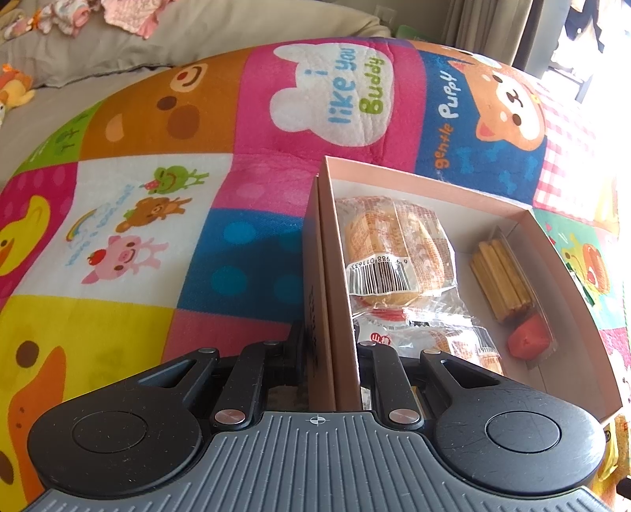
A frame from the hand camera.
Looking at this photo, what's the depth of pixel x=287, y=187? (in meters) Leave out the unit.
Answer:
0.258
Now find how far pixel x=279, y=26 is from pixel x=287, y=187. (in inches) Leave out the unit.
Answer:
28.7
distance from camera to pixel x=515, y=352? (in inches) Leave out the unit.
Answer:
6.9
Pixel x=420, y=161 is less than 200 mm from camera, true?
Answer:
no
